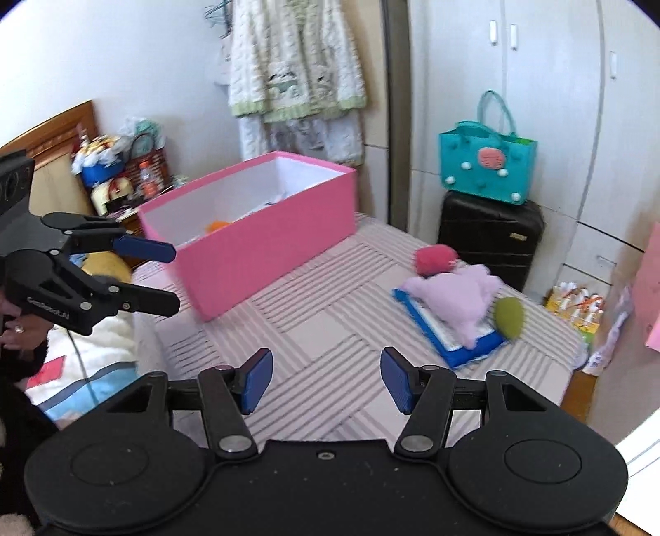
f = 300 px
[request] Find the depth of the spot at <93, 176>. Answer in m.
[reply] 0.966 m
[request] What distance separates the spot at <239, 427> from the camera, in m?
[reply] 0.062 m
[request] i need the depth for the spot at <384, 196>
Answer in m.
[reply] 1.454 m
[request] Seen from the camera, which is farther off, the spot at <223, 50> or the spot at <460, 104>?
[reply] the spot at <223, 50>
[request] How far is the spot at <279, 48> from where the picture was taken, in m?
[reply] 0.865 m
